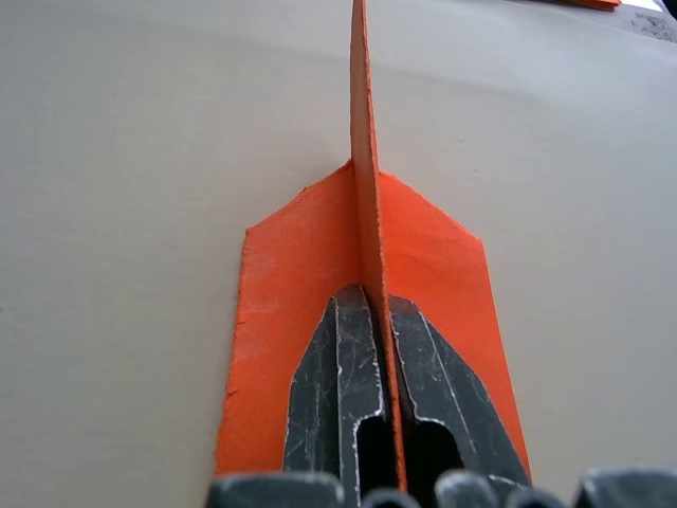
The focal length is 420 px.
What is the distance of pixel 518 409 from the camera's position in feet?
0.33

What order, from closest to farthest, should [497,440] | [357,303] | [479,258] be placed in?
[497,440] → [357,303] → [479,258]

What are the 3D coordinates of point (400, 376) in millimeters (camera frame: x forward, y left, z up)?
(63, -9, -19)

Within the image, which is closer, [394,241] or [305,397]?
[305,397]

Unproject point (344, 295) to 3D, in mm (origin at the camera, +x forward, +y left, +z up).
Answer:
(79, -1, -9)

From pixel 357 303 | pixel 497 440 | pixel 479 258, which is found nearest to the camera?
pixel 497 440

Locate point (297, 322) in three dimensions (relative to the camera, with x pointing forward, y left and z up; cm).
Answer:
(10.6, 1.1, -1.8)

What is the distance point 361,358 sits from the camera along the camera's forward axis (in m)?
0.06

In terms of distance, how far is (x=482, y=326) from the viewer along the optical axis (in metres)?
0.11

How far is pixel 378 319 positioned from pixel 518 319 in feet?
0.18

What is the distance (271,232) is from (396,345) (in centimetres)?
5.5

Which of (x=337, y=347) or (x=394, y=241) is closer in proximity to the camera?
(x=337, y=347)

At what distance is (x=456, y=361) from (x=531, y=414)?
49mm

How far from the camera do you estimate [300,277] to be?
0.371 feet

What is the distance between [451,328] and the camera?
118mm

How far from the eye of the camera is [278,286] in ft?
0.36

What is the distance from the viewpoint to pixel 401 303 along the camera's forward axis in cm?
8.0

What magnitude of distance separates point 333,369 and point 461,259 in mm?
73

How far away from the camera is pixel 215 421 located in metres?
0.08

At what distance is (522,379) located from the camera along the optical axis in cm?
10.4

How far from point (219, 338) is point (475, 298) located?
7.2 cm

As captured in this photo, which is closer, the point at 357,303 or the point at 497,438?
the point at 497,438

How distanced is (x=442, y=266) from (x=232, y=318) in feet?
0.22
